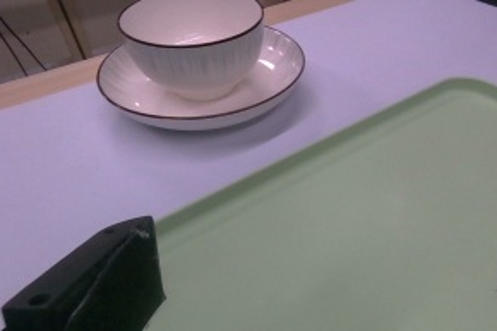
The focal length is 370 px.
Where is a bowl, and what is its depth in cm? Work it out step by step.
Position in the image: (203, 55)
Edge pixels: (127, 50), (259, 50)
Apparent size = 259 - 127 = 132 px
True size ≈ 10.1 cm
Distance = focal length · true size / apparent size = 370 · 10.1 / 132 = 28.3 cm
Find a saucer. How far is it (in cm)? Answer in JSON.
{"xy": [144, 100], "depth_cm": 33.3}
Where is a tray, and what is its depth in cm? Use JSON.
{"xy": [335, 311], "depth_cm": 20.3}
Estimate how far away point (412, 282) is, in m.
0.215
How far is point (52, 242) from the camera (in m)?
0.236
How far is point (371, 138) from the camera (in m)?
0.302
